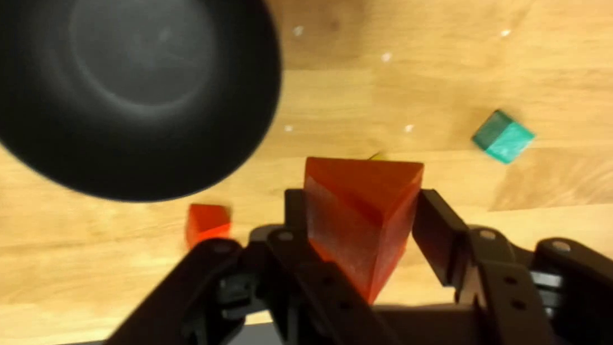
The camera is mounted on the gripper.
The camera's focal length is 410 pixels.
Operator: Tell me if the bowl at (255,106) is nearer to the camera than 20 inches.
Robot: Yes.
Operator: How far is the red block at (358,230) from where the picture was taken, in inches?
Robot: ~5.6 inches.
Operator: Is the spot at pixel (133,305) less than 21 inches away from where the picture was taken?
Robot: Yes.
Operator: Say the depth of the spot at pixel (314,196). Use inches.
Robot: ~6.3 inches.
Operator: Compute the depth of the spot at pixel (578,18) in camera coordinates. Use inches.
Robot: ~13.1 inches.
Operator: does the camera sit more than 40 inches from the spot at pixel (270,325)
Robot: No.
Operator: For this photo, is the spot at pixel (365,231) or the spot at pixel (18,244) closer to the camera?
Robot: The spot at pixel (365,231).
